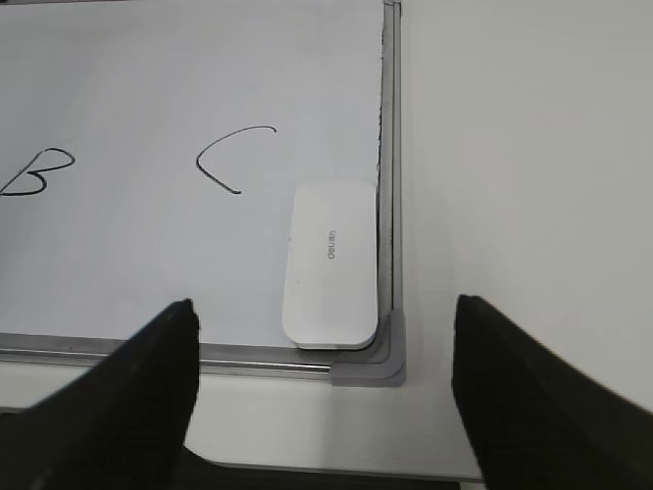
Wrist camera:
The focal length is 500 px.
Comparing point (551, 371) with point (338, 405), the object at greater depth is point (338, 405).
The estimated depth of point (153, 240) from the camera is 39 centimeters.
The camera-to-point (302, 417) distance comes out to 32 centimeters.
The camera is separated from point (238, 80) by 50 centimeters.
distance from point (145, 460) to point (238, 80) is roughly 45 centimeters
